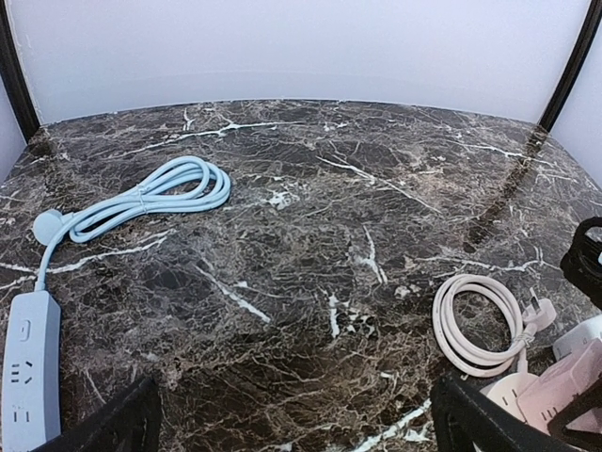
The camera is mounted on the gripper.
- vertical aim offset for the pink plug block, gripper frame: down 83mm
- forward gap from the jaw tips along the gripper's axis to the pink plug block: 34mm
- L/R offset from the gripper to the pink plug block: right 170mm
